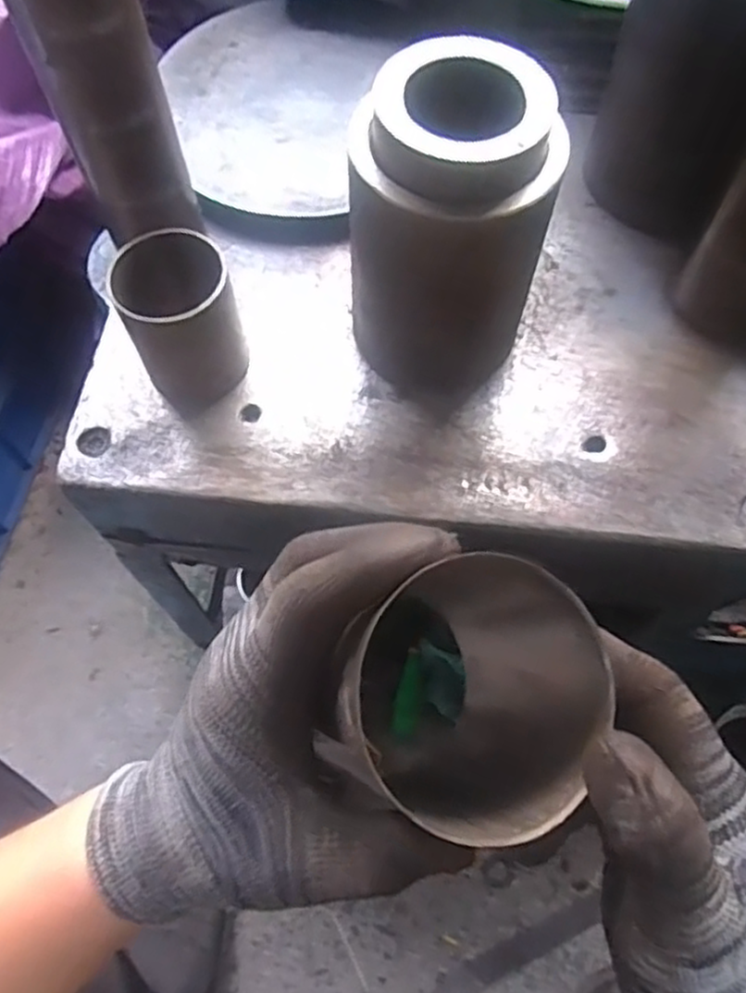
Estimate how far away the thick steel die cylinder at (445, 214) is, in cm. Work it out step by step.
Opposite edges: (463, 34), (463, 394)
True size ~ 21.0 cm
Size in the image = 394 - 34 = 360 px
Focal length ~ 720 px
Depth = focal length * true size / size in the image = 720 * 21.0 / 360 = 42.0 cm
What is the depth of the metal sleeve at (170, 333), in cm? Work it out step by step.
Opposite edges: (143, 235), (226, 396)
True size ~ 11.5 cm
Size in the image = sqrt((226 - 143)**2 + (396 - 235)**2) = 181 px
Depth = focal length * true size / size in the image = 720 * 11.5 / 181 = 45.7 cm
